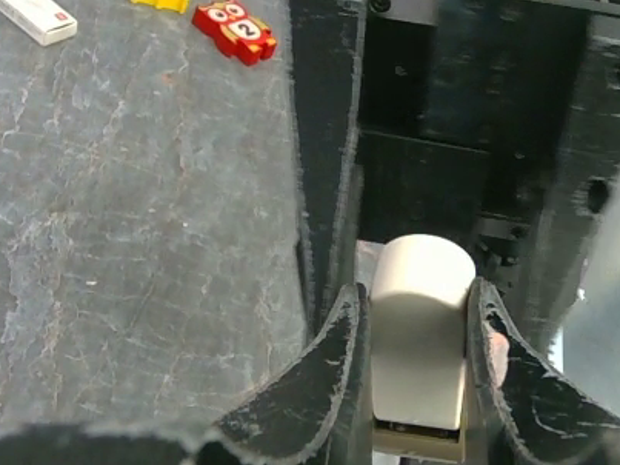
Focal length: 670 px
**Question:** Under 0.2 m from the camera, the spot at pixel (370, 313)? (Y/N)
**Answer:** Y.

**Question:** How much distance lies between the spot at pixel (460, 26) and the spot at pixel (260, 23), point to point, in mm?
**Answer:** About 505 mm, straight-line.

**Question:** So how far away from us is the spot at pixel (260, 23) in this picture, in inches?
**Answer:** 25.5 in or so.

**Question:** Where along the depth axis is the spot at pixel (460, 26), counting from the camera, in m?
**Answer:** Close to 0.171 m.

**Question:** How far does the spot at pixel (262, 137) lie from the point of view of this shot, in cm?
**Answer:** The camera is 58.0 cm from the spot at pixel (262, 137).

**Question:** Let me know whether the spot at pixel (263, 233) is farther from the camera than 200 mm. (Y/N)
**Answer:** Y.

